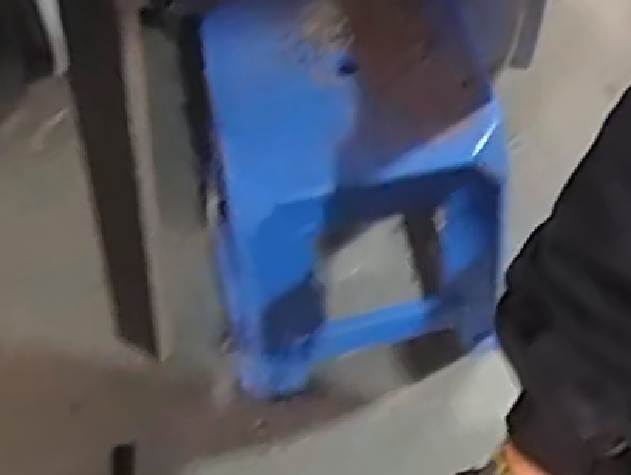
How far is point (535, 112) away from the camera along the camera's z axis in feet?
4.238

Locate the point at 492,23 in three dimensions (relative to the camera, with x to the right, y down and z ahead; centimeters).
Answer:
(20.9, -25.2, 106.0)

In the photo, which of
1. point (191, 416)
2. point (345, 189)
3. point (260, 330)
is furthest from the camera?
point (191, 416)

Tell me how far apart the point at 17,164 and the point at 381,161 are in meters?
0.660

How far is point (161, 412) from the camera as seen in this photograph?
113.8cm

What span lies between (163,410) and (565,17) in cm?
76.7

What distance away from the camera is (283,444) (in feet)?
3.667

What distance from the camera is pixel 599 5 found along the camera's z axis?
4.244 ft

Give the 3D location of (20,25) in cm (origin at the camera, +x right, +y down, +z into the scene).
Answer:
(-39.8, -28.7, 124.3)

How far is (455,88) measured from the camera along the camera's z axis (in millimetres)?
853

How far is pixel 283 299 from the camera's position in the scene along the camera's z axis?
1.030 meters

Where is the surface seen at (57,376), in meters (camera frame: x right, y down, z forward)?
(-0.311, 0.168, 1.121)

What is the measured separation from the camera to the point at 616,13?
1.303m

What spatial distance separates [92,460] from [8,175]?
0.427 metres

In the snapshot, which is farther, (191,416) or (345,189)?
(191,416)

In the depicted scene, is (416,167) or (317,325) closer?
(416,167)

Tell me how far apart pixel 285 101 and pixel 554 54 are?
0.579m

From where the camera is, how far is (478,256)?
959 mm

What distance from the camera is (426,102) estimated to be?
848 millimetres

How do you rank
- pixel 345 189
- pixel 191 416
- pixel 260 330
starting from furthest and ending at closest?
pixel 191 416 > pixel 260 330 > pixel 345 189

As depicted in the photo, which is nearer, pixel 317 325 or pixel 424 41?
pixel 424 41

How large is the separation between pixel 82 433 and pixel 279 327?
27.2 centimetres

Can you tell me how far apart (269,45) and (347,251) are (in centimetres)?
39.3
